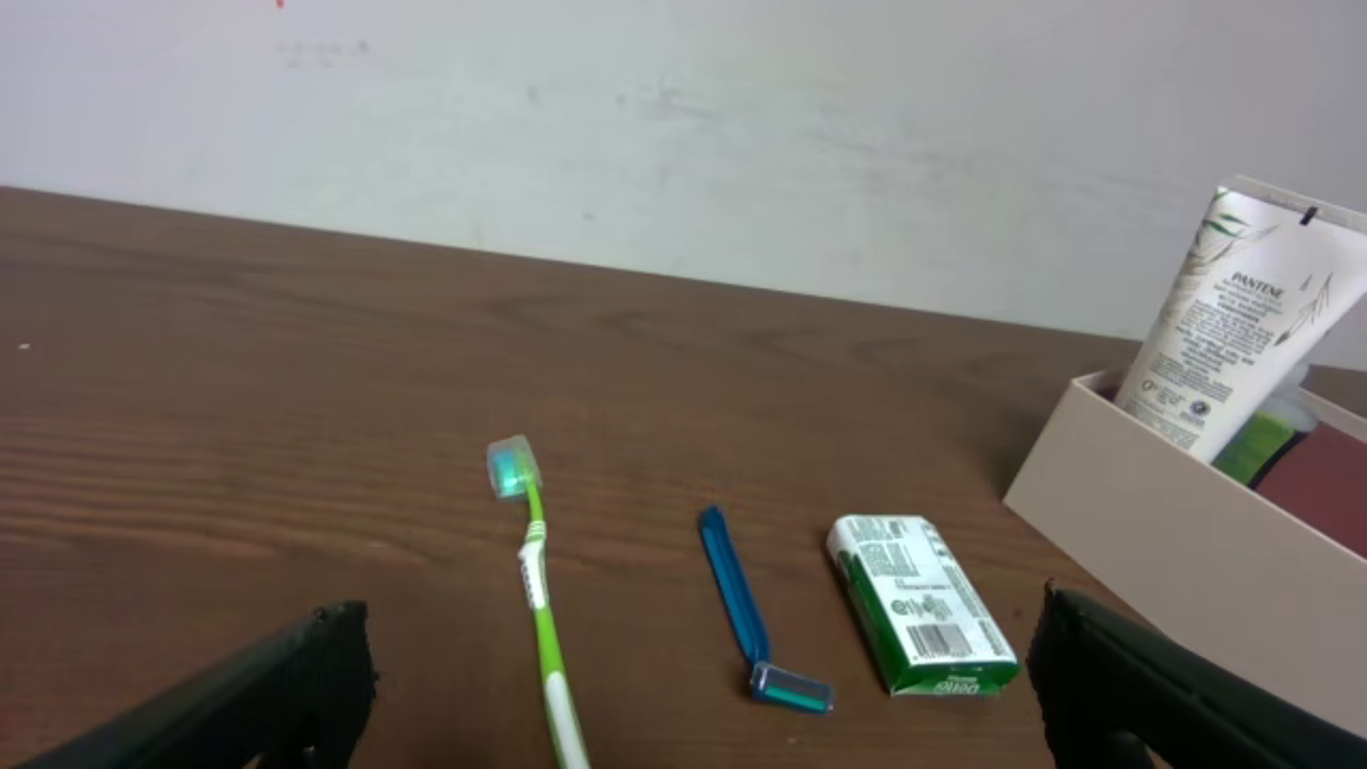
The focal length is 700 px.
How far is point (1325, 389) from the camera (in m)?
0.718
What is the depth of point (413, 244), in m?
0.568
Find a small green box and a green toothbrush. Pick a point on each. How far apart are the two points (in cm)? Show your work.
Small green box: pixel (932, 633), depth ≈ 29.2 cm
Green toothbrush: pixel (515, 477), depth ≈ 34.4 cm
Difference in the image plane ≈ 19.7 cm
Depth difference = 34.4 - 29.2 = 5.2 cm
Straight-line distance = √(difference in the image plane² + depth difference²) = √(19.7² + 5.2²) = 20.4 cm
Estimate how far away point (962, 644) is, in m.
0.289
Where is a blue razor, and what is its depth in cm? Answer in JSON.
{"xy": [780, 686], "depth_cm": 27.3}
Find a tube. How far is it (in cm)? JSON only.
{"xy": [1269, 285], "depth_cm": 30.6}
